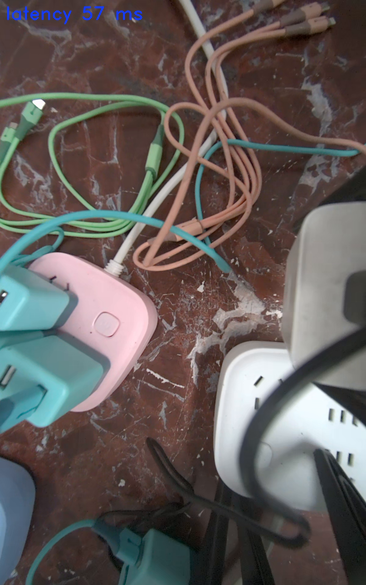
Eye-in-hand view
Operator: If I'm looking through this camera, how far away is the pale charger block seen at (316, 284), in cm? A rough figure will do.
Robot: 6 centimetres
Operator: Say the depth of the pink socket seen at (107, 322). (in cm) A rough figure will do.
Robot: 14 centimetres
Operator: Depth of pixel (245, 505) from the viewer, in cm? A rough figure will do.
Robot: 14 centimetres
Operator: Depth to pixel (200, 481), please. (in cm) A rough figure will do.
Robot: 16 centimetres
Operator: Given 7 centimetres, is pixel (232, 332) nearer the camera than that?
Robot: Nope
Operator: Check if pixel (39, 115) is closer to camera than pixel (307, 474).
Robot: Nope
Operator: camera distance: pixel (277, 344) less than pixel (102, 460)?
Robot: Yep
